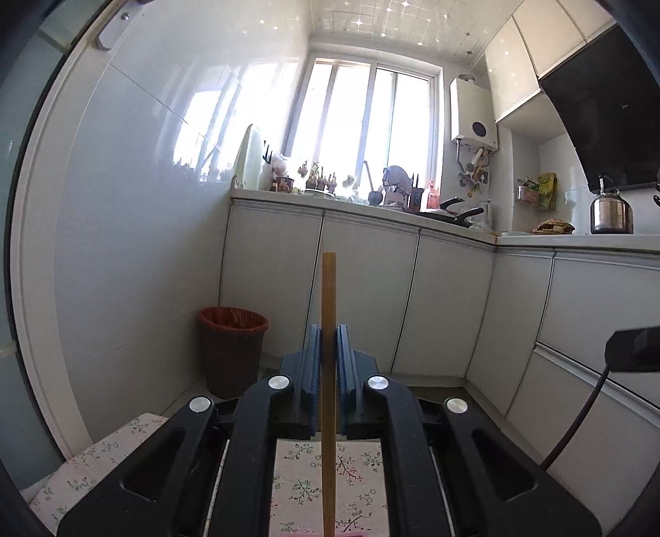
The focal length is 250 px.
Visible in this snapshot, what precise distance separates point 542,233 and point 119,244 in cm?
162.8

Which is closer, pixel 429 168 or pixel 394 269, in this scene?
pixel 394 269

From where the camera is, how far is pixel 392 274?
101.8cm

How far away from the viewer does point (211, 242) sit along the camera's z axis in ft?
2.944

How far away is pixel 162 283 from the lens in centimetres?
61.4

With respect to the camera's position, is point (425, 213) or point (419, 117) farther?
point (419, 117)

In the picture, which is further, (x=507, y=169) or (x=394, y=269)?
(x=507, y=169)

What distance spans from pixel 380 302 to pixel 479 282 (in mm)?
474

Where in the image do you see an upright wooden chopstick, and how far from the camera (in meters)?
[329, 298], 0.130 meters

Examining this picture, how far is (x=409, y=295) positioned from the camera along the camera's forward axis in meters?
1.025

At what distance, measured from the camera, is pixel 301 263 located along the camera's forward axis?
1.018 m

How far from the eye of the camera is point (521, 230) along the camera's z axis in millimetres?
1203

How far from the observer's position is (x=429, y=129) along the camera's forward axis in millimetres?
1619

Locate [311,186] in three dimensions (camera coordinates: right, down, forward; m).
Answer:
(-0.122, -0.538, 1.568)

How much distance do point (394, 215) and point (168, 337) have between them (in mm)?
933

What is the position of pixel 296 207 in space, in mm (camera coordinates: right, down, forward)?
(-136, -250, 998)

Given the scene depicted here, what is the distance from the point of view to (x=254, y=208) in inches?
39.43

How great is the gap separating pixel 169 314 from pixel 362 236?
0.761 meters
